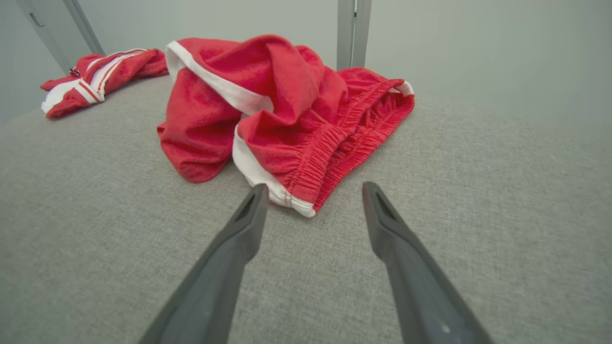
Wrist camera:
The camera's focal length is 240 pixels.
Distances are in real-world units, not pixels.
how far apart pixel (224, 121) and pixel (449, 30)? 530 mm.
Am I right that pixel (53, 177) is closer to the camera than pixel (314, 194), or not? Nope.
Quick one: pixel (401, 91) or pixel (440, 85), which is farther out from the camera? Pixel (440, 85).
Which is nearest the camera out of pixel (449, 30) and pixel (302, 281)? Pixel (302, 281).
